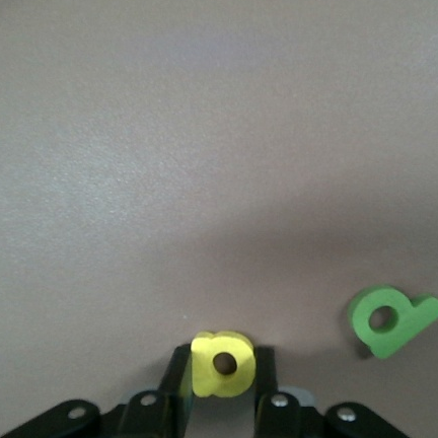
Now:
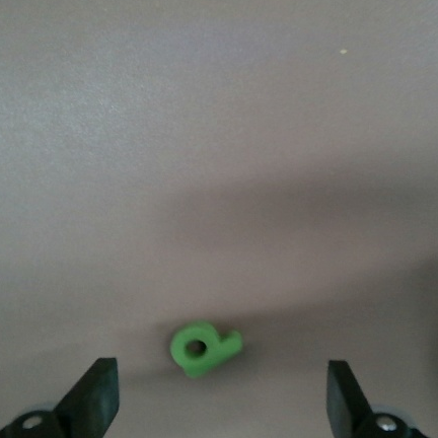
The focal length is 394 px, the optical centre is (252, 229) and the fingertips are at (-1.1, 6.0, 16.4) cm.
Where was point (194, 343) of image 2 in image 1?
[379, 312]
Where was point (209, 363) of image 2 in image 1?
[404, 335]
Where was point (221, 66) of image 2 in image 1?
out of view
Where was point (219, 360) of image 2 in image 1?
[416, 330]
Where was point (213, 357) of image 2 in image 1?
[407, 327]
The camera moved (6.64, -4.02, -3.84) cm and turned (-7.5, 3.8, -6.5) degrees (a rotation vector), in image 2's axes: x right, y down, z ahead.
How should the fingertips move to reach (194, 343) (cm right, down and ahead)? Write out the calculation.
In image 1: (379, 312)
Lens distortion: small
Without the rotation = (379, 312) rotated by (7.5, -3.8, 6.5) degrees = (342, 270)
Shift in x = 342 - 194 = 148 px
Pixels from centre = 342 - 252 = 90 px
Depth = (focal length · move right - pixels from centre · move ahead) / shift = (394 · 6.64 - 90 · (-3.84)) / 148 = (2616.16 - (-345.6)) / 148 = 2961.76 / 148 = 20.0 cm
Right of the camera = (x - centre x) · depth / focal length = (194 - 252) · 20.0 / 394 = -2.9 cm
Down from the camera = (y - centre y) · depth / focal length = (343 - 229) · 20.0 / 394 = 5.8 cm
From the fingertips = (right, down, depth) - fingertips = (-2.9, 5.8, 20.0) - (-1.1, 6.0, 16.4) = (-1.8, -0.2, 3.6) cm
Between the fingers? no
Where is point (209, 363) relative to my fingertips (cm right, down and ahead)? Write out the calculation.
In image 1: (404, 335)
Lens distortion: small
Without the rotation = (404, 335) rotated by (7.5, -3.8, 6.5) degrees = (362, 294)
Shift in x = 362 - 209 = 153 px
Pixels from centre = 362 - 252 = 110 px
Depth = (focal length · move right - pixels from centre · move ahead) / shift = (394 · 6.64 - 110 · (-3.84)) / 153 = (2616.16 - (-422.4)) / 153 = 3038.56 / 153 = 19.9 cm
Right of the camera = (x - centre x) · depth / focal length = (209 - 252) · 19.9 / 394 = -2.2 cm
Down from the camera = (y - centre y) · depth / focal length = (363 - 229) · 19.9 / 394 = 6.8 cm
From the fingertips = (right, down, depth) - fingertips = (-2.2, 6.8, 19.9) - (-1.1, 6.0, 16.4) = (-1.1, 0.8, 3.5) cm
Between the fingers? no
